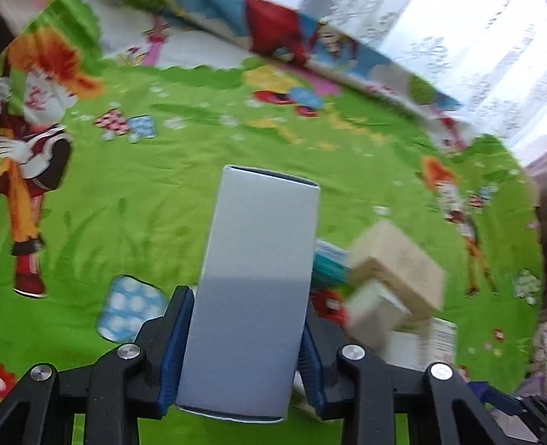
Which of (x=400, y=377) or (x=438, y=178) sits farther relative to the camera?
(x=438, y=178)

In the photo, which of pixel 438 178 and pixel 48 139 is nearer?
pixel 48 139

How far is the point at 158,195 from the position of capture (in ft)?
0.803

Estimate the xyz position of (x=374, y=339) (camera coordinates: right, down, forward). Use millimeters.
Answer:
(85, 95, 228)

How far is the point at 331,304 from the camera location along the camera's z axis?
22.3 cm

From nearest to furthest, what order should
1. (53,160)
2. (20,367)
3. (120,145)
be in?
(20,367), (53,160), (120,145)

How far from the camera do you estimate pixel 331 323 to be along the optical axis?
9.6cm

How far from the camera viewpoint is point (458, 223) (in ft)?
1.430

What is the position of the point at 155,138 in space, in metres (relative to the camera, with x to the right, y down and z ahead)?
(-0.113, -0.082, 0.272)

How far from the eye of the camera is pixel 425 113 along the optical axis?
56.6 centimetres

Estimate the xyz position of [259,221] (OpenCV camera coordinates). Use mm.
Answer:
(-4, 0, 96)

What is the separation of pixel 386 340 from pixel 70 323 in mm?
245

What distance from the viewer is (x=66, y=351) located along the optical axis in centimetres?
15.7

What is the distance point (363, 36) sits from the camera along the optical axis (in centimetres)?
50.1

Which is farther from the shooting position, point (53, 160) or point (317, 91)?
point (317, 91)

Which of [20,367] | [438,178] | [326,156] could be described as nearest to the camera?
[20,367]

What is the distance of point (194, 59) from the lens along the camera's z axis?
35.7 cm

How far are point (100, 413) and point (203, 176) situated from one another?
0.790 ft

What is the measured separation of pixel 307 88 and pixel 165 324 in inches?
16.50

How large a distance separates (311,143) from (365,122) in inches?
5.73

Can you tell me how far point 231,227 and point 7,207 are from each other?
8.11 inches

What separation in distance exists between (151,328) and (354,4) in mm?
631

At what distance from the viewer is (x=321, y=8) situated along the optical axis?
0.499 meters
